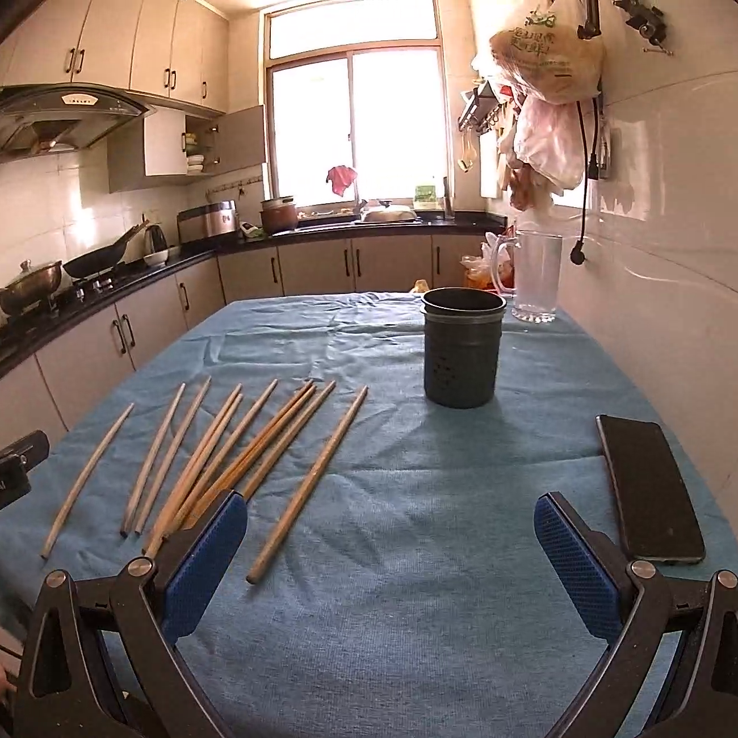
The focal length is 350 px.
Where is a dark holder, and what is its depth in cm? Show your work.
Position in the image: (462, 347)
Opposite edges: (423, 343), (498, 353)
Apparent span = √((498 - 423)² + (353 - 343)²) = 76 px
True span ≈ 7.1 cm
Depth = focal length × true span / apparent span = 350 × 7.1 / 76 = 32.7 cm
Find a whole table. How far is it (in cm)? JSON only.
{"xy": [454, 653], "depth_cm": 13.9}
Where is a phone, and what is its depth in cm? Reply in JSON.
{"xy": [650, 489], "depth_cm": 20.7}
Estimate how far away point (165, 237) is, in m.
1.721
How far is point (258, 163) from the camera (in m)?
1.737
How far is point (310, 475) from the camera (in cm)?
25.4
